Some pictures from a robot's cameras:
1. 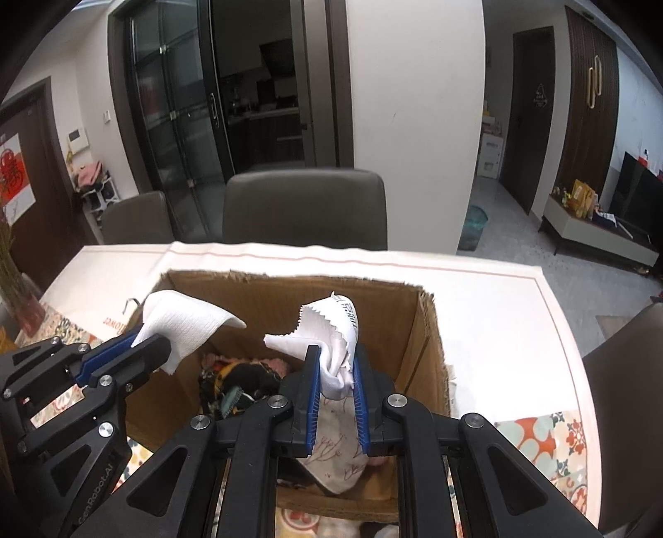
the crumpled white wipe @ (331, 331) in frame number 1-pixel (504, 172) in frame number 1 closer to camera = crumpled white wipe @ (331, 331) in frame number 1
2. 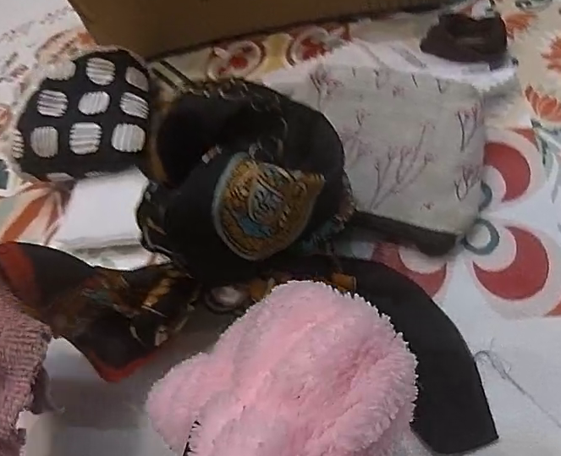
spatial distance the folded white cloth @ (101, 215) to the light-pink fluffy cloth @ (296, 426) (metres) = 0.2
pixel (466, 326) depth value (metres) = 0.2
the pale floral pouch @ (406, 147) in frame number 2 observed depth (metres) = 0.2
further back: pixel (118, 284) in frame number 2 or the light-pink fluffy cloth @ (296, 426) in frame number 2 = pixel (118, 284) in frame number 2
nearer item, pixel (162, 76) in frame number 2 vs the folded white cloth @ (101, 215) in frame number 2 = folded white cloth @ (101, 215) in frame number 2
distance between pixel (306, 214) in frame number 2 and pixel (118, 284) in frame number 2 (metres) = 0.1
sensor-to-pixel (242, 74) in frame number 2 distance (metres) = 0.3
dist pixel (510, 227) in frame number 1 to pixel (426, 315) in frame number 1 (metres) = 2.3
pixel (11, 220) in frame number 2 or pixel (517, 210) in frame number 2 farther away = pixel (11, 220) in frame number 2
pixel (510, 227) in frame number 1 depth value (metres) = 1.8
